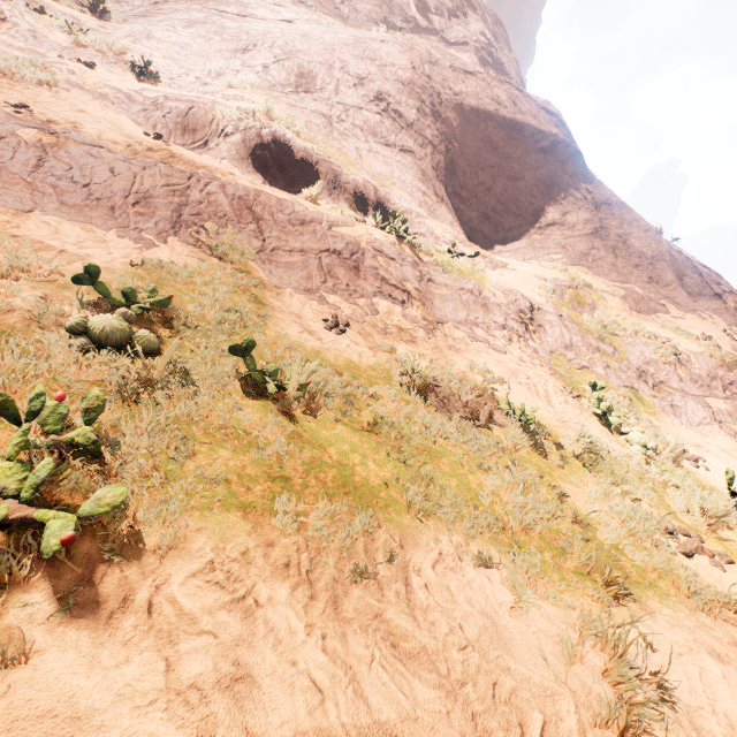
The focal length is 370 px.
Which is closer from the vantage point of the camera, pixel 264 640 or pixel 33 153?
pixel 264 640

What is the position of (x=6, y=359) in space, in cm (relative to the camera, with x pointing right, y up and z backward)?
(-247, 6, -251)

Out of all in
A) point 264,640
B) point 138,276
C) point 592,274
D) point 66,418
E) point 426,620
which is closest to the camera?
point 264,640

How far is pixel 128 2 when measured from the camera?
16.5 metres

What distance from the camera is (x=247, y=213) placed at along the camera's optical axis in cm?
629

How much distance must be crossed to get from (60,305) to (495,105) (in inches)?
707

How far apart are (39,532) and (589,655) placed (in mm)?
2920

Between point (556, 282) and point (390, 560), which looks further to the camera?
point (556, 282)

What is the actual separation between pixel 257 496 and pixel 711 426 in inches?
434

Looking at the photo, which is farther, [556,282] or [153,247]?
[556,282]

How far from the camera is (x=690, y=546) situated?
3693 mm

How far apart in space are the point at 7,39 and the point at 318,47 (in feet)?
28.7

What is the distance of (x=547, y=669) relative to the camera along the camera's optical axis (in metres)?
1.93

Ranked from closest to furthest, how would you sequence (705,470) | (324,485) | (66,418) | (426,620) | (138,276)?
1. (426,620)
2. (66,418)
3. (324,485)
4. (138,276)
5. (705,470)

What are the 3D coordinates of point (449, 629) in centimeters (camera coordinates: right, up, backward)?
(42, -135, -191)

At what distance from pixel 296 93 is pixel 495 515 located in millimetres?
13392

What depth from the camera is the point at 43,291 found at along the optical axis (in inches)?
136

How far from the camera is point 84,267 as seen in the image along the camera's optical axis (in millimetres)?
3508

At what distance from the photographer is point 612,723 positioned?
175 cm

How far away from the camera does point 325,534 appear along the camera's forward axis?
7.02 feet

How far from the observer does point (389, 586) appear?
2.05 m

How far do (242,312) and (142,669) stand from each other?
12.4 feet

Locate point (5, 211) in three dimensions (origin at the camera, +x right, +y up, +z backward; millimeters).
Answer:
(-4756, 2058, -4824)
